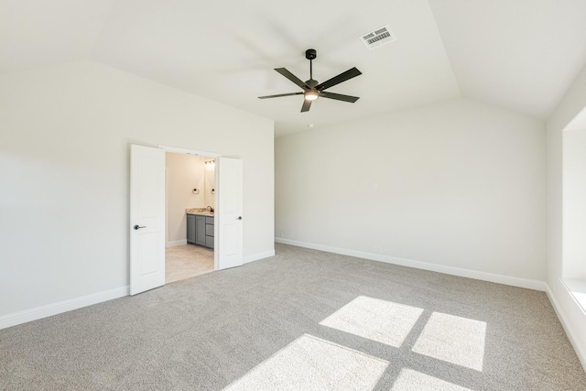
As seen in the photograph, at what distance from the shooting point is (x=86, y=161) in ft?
10.4

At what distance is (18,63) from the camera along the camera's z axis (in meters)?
2.61

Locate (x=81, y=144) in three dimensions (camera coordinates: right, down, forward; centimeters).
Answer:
(-266, -65, 313)

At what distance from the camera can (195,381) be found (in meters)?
1.87

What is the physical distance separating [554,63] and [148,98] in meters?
4.77

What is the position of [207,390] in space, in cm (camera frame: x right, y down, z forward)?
(-61, 140, 177)

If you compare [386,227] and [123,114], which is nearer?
[123,114]

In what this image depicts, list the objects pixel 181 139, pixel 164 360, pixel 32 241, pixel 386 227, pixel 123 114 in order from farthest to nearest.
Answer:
1. pixel 386 227
2. pixel 181 139
3. pixel 123 114
4. pixel 32 241
5. pixel 164 360

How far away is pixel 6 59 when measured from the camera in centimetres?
245

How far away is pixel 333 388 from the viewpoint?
1.80 m

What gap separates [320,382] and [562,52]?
3304mm

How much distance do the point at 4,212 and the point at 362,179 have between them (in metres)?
5.47

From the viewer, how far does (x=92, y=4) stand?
2139mm

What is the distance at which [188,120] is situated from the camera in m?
4.18

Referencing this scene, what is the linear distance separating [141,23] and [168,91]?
1541 millimetres

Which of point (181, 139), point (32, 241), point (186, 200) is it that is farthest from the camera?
point (186, 200)

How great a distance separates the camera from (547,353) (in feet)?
7.18

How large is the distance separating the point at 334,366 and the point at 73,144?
382cm

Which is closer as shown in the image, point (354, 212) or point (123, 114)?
point (123, 114)

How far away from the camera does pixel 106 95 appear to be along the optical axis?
10.9ft

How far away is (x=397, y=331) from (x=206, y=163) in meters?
6.42

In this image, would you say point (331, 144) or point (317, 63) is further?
point (331, 144)

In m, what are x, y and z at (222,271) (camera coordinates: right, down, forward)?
(-1.28, 1.39, 4.53)
